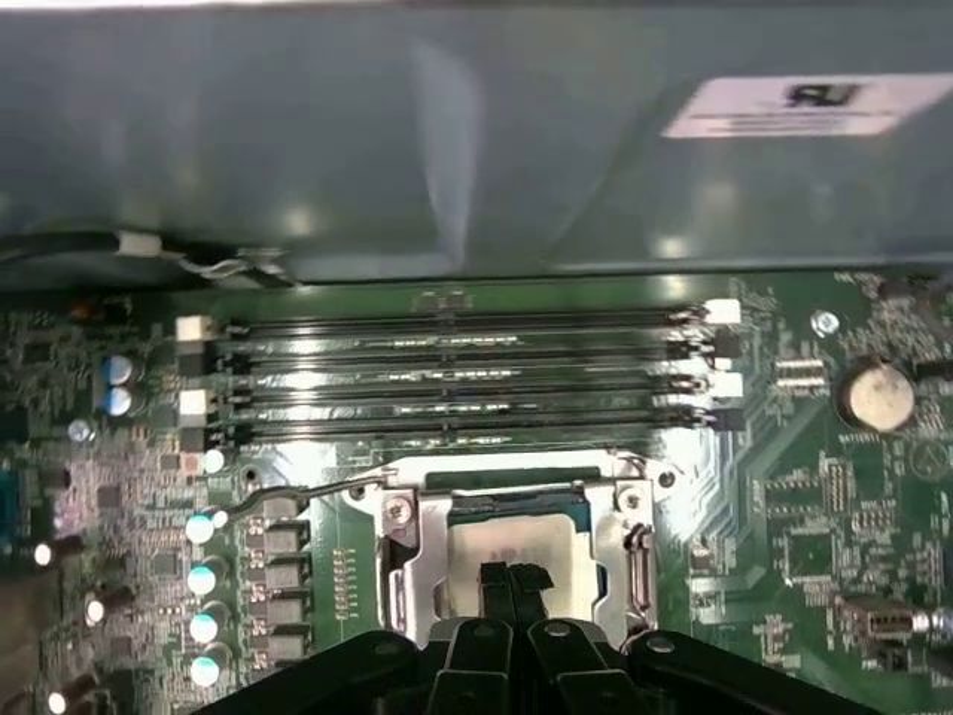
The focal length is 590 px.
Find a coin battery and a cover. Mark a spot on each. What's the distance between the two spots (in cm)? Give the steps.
Coin battery: at (874, 395), depth ≈ 17.7 cm
Cover: at (429, 554), depth ≈ 17.0 cm
Gap across the image ≈ 14.2 cm
Depth gap = 17.7 − 17.0 = 0.7 cm
Straight-line distance = √(gap across the image² + depth gap²) = √(14.2² + 0.7²) = 14.2 cm
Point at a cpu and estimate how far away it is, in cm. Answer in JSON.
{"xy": [514, 522], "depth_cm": 17.2}
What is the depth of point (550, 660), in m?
0.103
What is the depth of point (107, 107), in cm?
7.5
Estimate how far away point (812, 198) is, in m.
0.112
